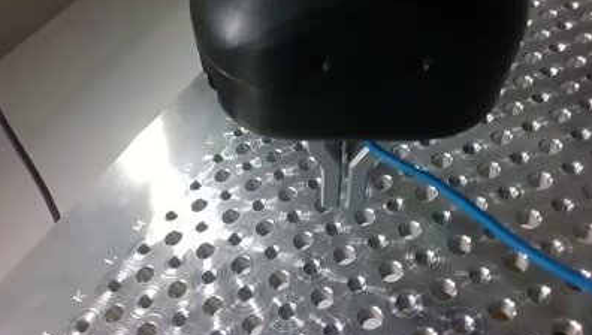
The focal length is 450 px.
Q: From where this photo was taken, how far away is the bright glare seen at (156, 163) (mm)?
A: 255 millimeters
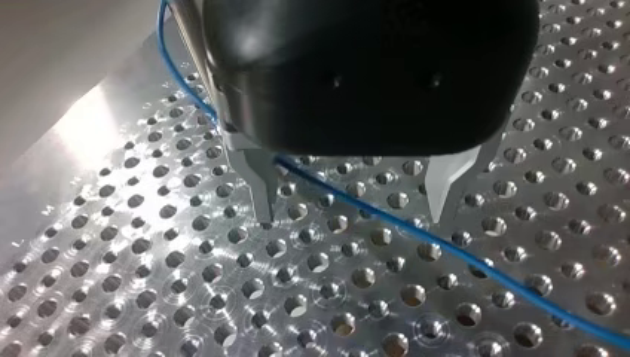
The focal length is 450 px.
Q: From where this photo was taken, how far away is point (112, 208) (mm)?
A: 223 millimeters
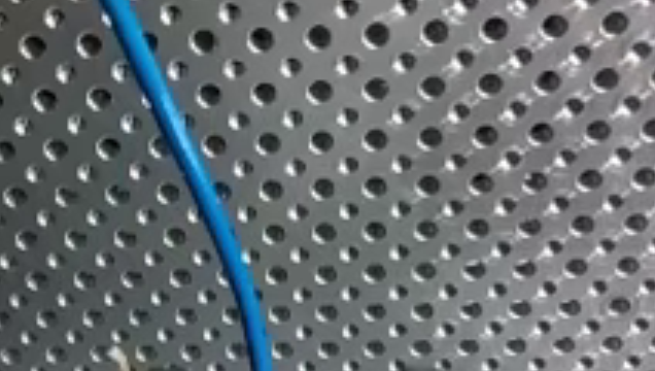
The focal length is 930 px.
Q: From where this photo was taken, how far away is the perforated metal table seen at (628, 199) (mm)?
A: 365 millimeters
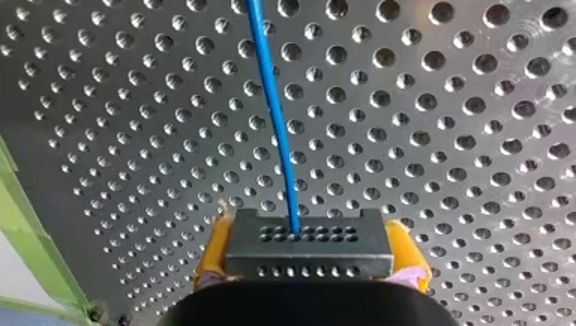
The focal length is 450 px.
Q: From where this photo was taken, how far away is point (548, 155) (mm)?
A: 203 millimeters
